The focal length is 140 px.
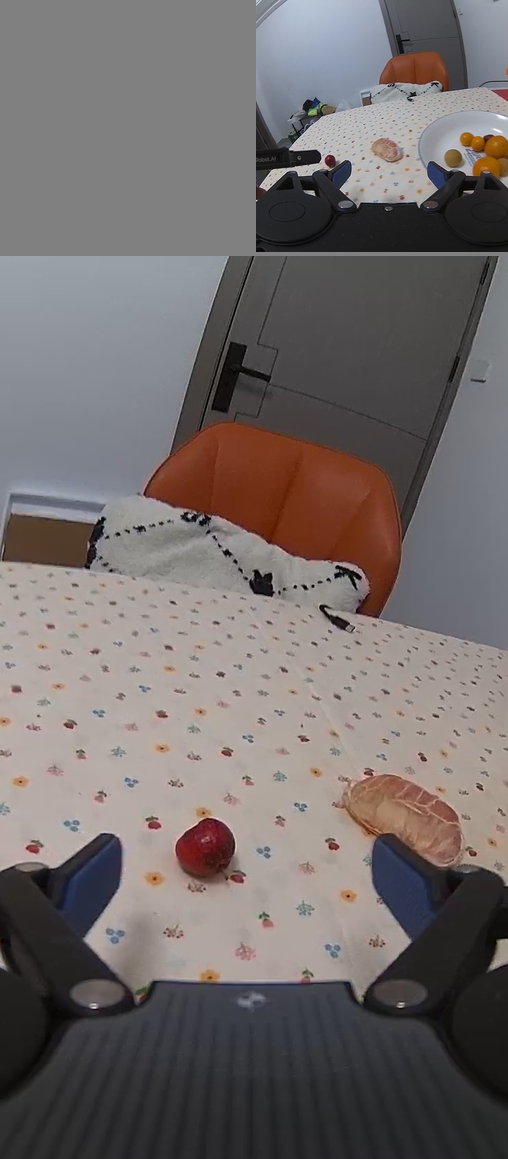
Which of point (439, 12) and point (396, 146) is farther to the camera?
point (439, 12)

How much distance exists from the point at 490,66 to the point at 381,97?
103.8 cm

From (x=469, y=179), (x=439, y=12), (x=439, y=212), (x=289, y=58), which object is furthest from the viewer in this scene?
(x=289, y=58)

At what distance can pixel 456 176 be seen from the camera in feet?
0.258

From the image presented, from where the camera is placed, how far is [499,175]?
140mm

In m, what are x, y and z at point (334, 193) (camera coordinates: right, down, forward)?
(-0.024, 0.034, 0.064)

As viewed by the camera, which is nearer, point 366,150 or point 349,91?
point 366,150

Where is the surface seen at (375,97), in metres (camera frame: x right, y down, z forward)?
(-0.043, -0.187, 0.931)

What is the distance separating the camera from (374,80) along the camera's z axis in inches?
68.08

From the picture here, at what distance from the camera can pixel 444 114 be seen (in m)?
0.354

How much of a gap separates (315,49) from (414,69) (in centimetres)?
142.3

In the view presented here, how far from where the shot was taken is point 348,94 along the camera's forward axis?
184.2cm

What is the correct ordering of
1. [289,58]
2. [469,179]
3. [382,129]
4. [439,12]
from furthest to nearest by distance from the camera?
[289,58]
[439,12]
[382,129]
[469,179]

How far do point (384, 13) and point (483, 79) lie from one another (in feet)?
4.287

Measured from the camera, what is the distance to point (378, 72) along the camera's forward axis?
1676 millimetres

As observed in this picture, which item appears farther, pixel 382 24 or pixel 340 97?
pixel 340 97

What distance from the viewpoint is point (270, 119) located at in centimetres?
214.8

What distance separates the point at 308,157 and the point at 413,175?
0.508ft

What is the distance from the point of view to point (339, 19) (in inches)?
54.04

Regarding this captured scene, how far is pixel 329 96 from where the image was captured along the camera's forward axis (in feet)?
6.164

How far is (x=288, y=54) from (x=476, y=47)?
7.900 ft

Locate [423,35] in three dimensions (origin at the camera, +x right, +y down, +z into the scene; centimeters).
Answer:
(46.3, -104.8, 138.4)

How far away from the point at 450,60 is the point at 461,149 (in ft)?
5.445
